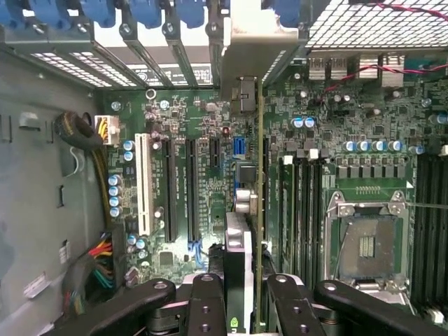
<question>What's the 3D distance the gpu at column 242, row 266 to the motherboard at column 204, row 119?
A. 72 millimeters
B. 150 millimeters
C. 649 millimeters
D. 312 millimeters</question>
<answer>B. 150 millimeters</answer>
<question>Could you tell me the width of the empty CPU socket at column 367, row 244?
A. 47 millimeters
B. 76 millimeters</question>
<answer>B. 76 millimeters</answer>
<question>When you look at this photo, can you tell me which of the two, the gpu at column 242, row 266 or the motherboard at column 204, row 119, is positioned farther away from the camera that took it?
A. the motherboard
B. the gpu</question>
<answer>A. the motherboard</answer>
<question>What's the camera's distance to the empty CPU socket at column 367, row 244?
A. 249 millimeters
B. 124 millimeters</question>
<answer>A. 249 millimeters</answer>
